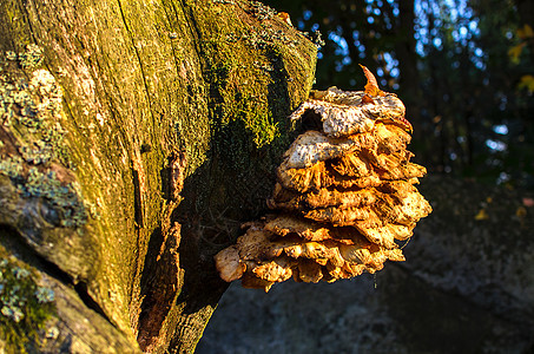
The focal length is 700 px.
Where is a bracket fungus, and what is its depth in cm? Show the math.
Location: (335, 195)
Edge pixels: (267, 289), (401, 103)
Size in pixels = sqrt((401 - 267)**2 + (289 - 103)**2) = 229 px
Actual size ~ 25.0 cm
Distance from the camera = focal length * actual size / size in pixels = 700 * 25.0 / 229 = 76.4 cm
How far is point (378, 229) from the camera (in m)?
0.779
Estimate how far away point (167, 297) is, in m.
0.831
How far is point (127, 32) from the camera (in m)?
0.753
